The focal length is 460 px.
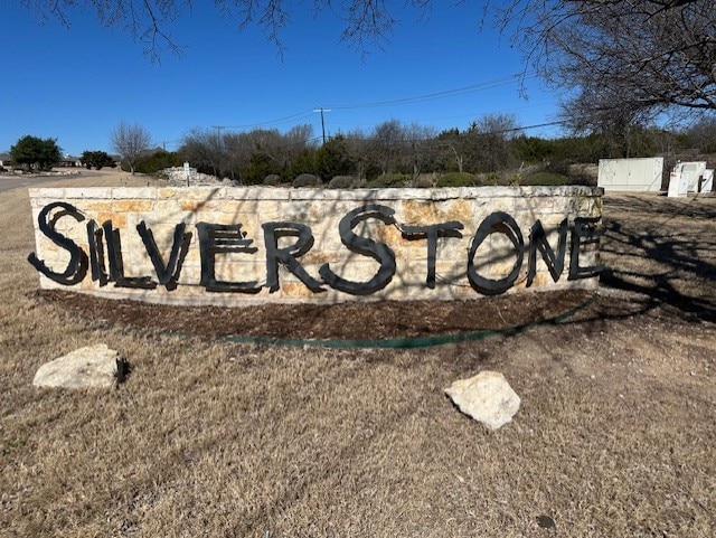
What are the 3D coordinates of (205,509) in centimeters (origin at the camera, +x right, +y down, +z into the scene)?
(-73, 114, 220)

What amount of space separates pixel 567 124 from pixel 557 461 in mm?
10859

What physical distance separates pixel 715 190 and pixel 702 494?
83.6ft

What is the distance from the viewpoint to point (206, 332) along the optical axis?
445 cm

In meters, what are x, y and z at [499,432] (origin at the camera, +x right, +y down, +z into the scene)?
(0.88, 1.02, 2.89)

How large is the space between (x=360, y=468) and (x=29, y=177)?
2295 inches

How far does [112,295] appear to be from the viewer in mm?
5410

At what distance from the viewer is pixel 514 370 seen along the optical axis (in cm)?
374

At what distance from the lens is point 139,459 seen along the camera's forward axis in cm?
255

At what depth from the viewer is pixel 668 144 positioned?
25.8 meters

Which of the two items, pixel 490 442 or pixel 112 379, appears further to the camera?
pixel 112 379

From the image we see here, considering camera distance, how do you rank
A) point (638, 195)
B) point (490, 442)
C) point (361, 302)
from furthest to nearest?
1. point (638, 195)
2. point (361, 302)
3. point (490, 442)

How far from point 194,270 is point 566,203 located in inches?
174

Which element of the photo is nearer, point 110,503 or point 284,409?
point 110,503

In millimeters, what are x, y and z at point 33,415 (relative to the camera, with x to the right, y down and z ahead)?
(-2071, 934, 2951)

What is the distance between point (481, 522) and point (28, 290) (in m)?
6.03

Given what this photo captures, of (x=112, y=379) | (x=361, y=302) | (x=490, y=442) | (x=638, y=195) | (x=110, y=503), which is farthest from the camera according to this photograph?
(x=638, y=195)

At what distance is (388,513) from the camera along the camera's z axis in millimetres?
2209

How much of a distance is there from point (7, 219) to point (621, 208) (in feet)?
65.9

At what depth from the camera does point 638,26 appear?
6.62m

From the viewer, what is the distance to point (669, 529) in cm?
212

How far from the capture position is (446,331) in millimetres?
4398

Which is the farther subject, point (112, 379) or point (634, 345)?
point (634, 345)
